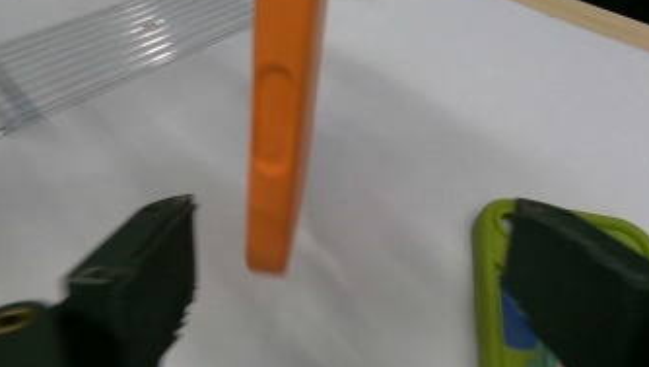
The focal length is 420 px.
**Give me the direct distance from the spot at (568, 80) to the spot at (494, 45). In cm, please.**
5 cm

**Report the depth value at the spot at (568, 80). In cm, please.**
28 cm

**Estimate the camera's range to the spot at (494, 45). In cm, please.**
31 cm

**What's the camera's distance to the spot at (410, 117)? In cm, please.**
25 cm

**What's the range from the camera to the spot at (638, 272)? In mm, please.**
68 mm

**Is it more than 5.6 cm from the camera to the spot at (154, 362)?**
yes

